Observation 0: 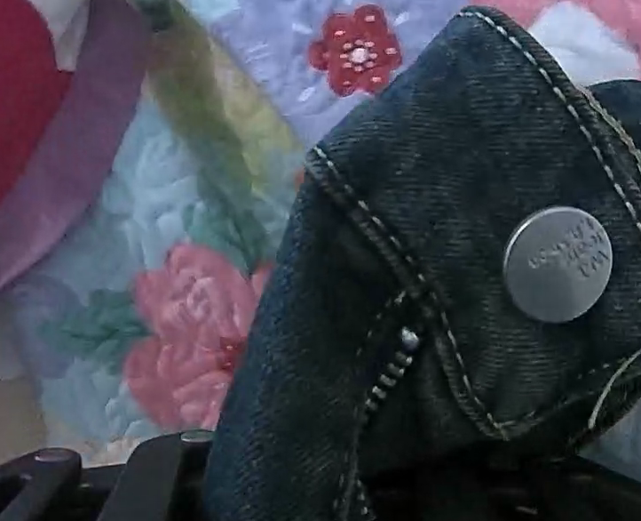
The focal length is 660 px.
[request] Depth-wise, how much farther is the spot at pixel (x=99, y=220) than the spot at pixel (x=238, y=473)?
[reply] 10.4in
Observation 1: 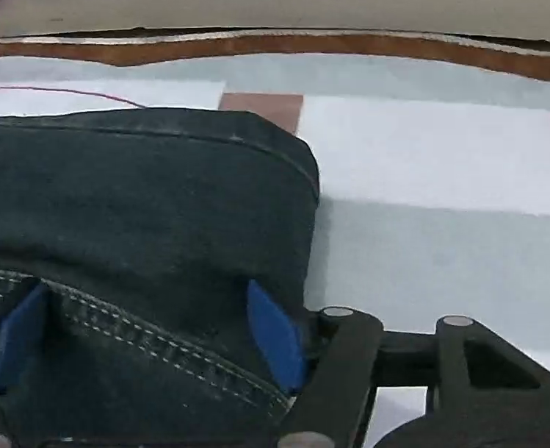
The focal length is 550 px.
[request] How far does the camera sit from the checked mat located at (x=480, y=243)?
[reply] 8.7in
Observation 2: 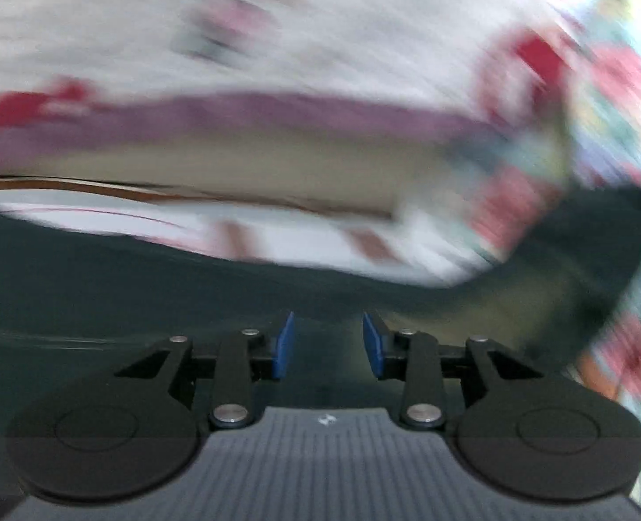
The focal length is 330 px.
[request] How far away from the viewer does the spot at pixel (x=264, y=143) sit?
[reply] 14.3in
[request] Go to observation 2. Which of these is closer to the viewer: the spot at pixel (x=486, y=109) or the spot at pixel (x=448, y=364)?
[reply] The spot at pixel (x=448, y=364)
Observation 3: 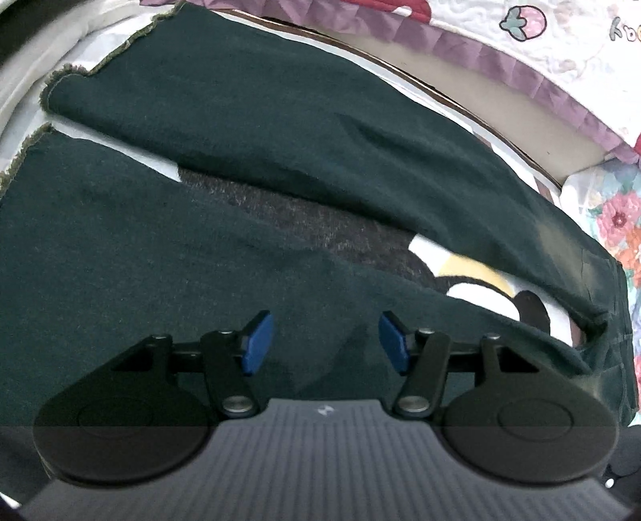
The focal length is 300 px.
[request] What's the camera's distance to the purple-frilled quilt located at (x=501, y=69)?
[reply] 13.6in
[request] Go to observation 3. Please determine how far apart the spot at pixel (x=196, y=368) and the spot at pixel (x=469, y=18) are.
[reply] 18.5in
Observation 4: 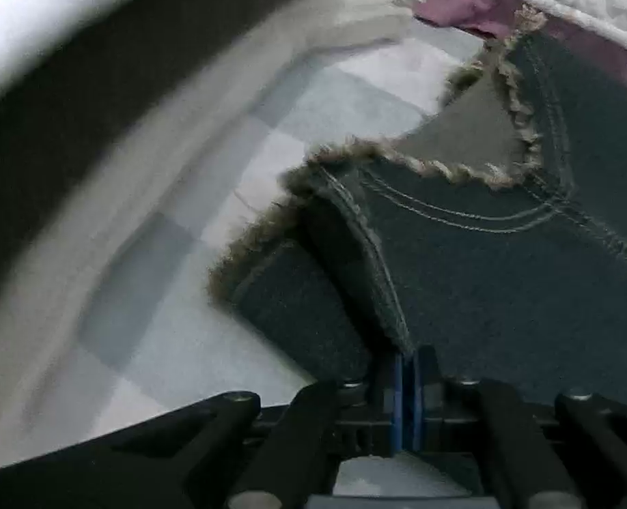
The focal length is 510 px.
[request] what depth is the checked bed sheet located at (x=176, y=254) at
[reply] 7.9in
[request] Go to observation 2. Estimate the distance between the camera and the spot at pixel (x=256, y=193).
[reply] 16.0in
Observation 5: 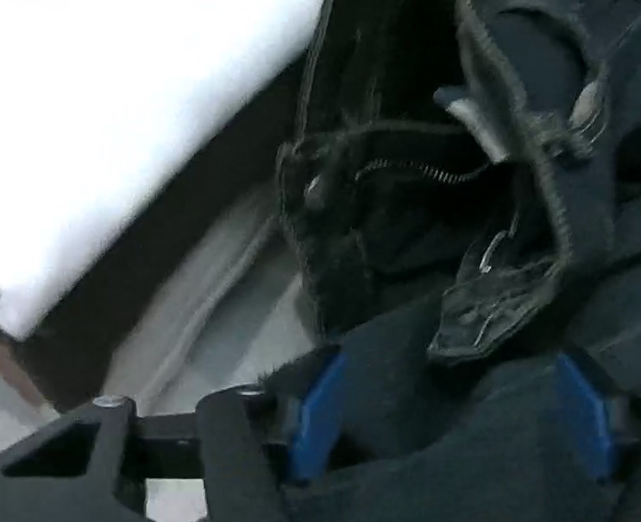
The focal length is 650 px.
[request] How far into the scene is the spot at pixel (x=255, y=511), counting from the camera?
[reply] 2.9in
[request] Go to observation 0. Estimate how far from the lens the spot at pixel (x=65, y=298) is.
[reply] 13.7in
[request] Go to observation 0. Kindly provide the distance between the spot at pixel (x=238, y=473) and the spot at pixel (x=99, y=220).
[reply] 11.4in
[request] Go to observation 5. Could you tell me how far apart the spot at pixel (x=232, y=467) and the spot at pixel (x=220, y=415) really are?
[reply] 0.6in
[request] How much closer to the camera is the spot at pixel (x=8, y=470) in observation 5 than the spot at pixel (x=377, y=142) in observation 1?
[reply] 7.0in
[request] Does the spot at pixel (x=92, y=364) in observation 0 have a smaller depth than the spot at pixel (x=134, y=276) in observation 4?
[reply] No
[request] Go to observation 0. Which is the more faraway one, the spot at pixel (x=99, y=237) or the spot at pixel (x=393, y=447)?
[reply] The spot at pixel (x=99, y=237)
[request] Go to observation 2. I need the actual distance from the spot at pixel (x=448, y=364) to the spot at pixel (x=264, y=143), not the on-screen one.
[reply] 13.3in
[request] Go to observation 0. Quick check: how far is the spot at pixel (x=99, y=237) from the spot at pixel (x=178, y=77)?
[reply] 3.8in
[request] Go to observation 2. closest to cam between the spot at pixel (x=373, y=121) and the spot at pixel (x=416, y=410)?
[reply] The spot at pixel (x=416, y=410)
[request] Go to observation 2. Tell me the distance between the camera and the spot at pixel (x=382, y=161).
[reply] 17.5in
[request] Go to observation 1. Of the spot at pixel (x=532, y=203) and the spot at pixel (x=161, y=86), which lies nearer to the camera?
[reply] The spot at pixel (x=532, y=203)
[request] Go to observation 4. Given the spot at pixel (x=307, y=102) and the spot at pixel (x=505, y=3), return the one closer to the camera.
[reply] The spot at pixel (x=307, y=102)
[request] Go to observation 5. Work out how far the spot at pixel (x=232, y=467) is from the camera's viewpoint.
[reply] 3.3in
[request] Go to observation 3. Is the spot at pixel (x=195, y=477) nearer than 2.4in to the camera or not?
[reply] Yes
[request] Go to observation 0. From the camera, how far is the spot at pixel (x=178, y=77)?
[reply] 13.6in
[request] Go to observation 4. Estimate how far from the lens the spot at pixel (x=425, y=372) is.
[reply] 4.6in
